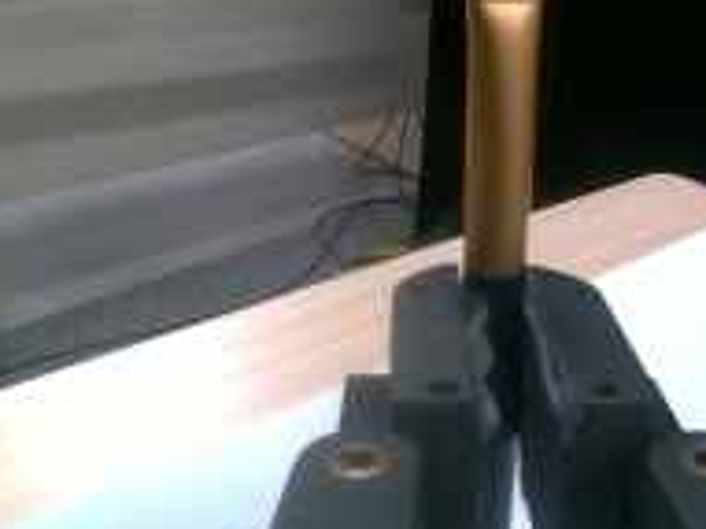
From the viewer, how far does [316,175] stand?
2.105 m

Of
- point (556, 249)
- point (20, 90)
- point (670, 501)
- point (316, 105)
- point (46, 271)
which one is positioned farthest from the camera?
point (316, 105)

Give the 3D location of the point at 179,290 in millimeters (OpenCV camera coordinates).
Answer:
(-361, 56, 1718)

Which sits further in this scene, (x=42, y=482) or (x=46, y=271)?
(x=46, y=271)

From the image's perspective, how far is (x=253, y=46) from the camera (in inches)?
63.75

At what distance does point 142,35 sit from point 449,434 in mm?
1489

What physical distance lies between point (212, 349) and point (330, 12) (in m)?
1.430

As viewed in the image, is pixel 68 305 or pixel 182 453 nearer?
pixel 182 453

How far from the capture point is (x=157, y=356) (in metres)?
0.390

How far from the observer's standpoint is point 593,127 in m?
1.562

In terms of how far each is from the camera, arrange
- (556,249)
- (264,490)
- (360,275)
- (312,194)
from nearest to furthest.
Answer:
(264,490), (360,275), (556,249), (312,194)

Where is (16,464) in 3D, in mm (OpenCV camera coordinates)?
(-128, 77, 315)

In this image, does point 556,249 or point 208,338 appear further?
point 556,249

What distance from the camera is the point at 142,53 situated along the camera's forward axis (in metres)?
1.468

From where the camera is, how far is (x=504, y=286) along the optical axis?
98 mm

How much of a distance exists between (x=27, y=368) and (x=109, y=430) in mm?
1223

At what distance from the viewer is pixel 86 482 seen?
0.993ft

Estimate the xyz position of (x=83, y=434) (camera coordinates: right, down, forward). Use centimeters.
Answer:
(-10.8, 6.9, 33.1)

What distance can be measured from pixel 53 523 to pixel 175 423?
7.0 cm

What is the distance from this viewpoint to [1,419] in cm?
34.2

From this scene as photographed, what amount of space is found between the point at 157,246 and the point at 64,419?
1.481 m

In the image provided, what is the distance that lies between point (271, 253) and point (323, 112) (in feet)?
1.123

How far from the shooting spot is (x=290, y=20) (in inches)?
65.02
